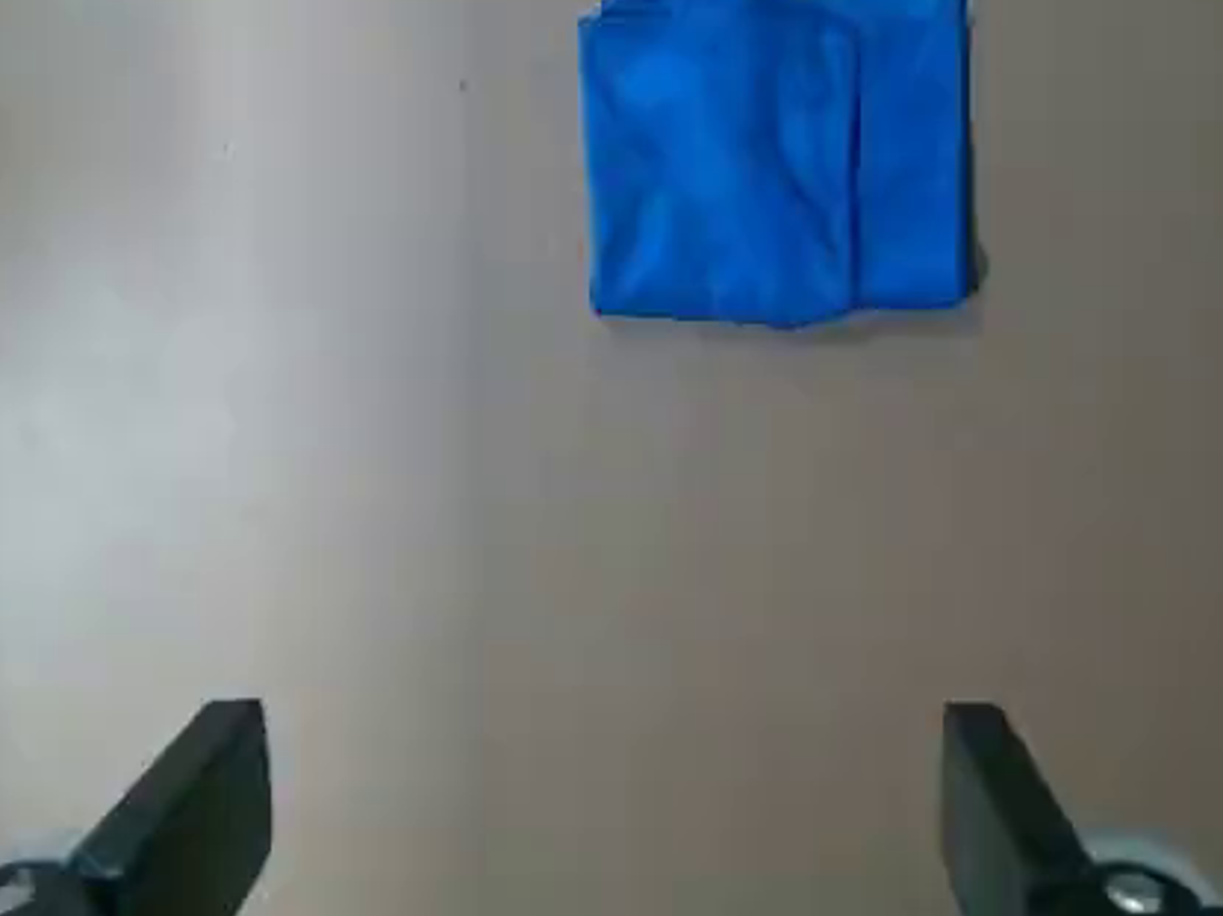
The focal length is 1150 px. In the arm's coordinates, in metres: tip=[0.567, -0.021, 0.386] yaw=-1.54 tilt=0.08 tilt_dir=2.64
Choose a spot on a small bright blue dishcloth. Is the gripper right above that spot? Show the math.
Small bright blue dishcloth: pixel (779, 178)
Going straight down, the gripper lands at: (692, 285)
Error right in the image ≈ 0.039 m
Error up in the image ≈ 0.048 m
Image right, in the arm's axes = (cos(yaw), sin(yaw)) = (cos(-1.54), sin(-1.54)) = (0.031, -1.000)
Image up, in the arm's axes = (-sin(yaw), cos(yaw)) = (1.000, 0.031)
Move = error right * image right + error up * image up = 0.039 * (0.031, -1.000) + 0.048 * (1.000, 0.031) = (0.049, -0.038) m
Goal = tip + move = (0.567, -0.021) + (0.049, -0.038) = (0.616, -0.059) m
Distance to move = sqrt(0.049^2 + (-0.038)^2) = 0.062 m
Lined up (within 0.02 m)? 0.062 >= 0.02, so no
